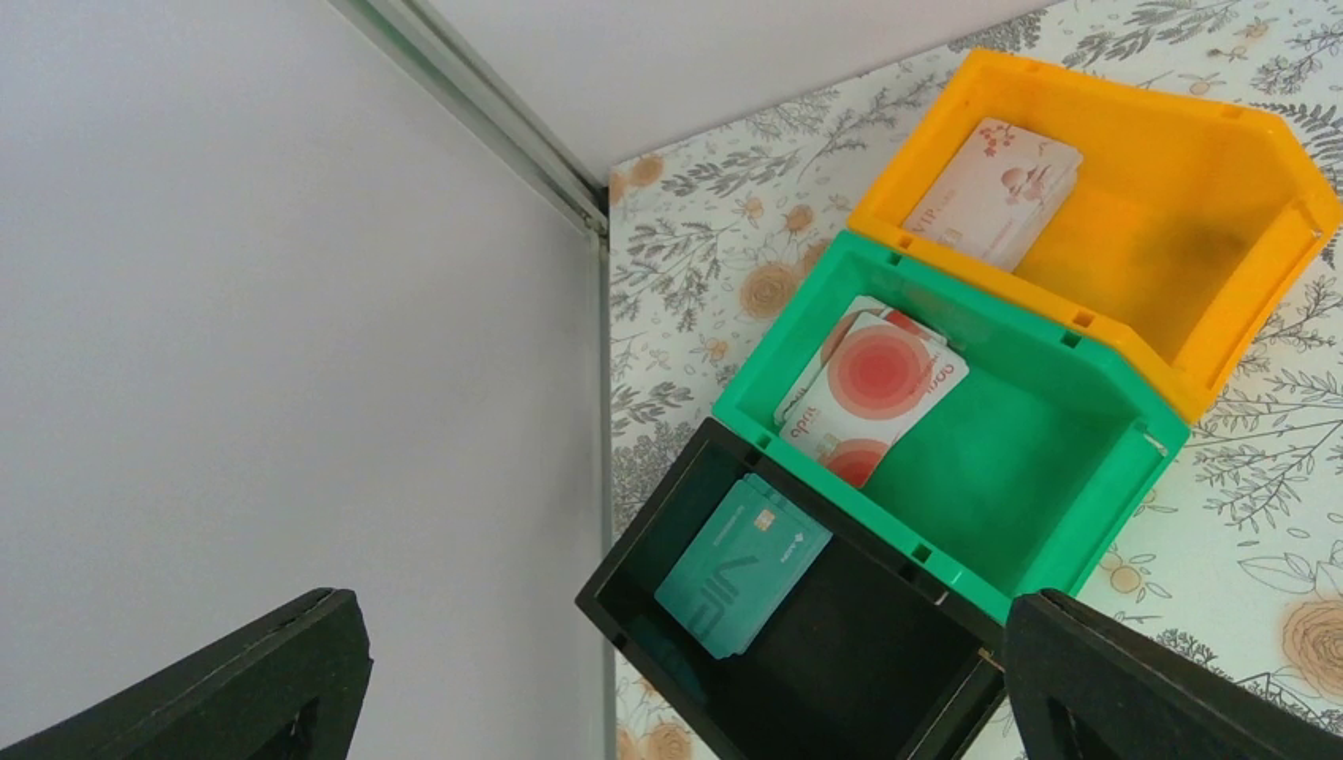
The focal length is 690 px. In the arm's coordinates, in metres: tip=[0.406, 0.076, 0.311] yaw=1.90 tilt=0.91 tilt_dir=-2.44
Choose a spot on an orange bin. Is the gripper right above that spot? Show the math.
Orange bin: pixel (1196, 220)
Where the gripper would land: (941, 650)
Offset right in the image ~ 0.156 m
Offset up in the image ~ 0.202 m
Image right, in the arm's axes = (cos(yaw), sin(yaw)) = (cos(1.90), sin(1.90)) = (-0.323, 0.946)
Image up, in the arm's axes = (-sin(yaw), cos(yaw)) = (-0.946, -0.323)
Move = offset right * image right + offset up * image up = 0.156 * (-0.323, 0.946) + 0.202 * (-0.946, -0.323) = (-0.241, 0.082) m
Target = tip + move = (0.406, 0.076) + (-0.241, 0.082) = (0.165, 0.158) m
Distance to move = sqrt((-0.241)**2 + 0.082**2) = 0.255 m
Lined up (within 0.02 m)? 0.255 >= 0.02, so no
